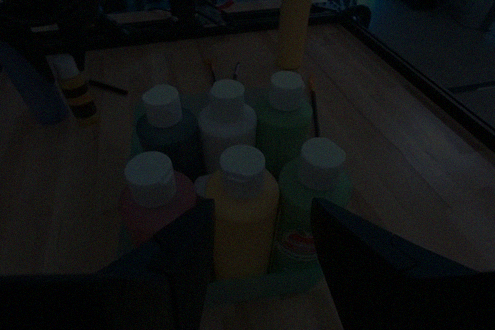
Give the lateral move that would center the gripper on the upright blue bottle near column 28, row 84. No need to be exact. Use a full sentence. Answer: Lining my fingers up with the upright blue bottle near column 28, row 84 takes a sideways move of 30 centimeters to the left.
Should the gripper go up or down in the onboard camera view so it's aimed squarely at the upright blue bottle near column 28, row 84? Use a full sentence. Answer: Pointing the TCP at the upright blue bottle near column 28, row 84 means moving it in the image up.
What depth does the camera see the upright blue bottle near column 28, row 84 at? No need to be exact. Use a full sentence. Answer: Looking through the camera, the upright blue bottle near column 28, row 84 is about 40 centimeters away.
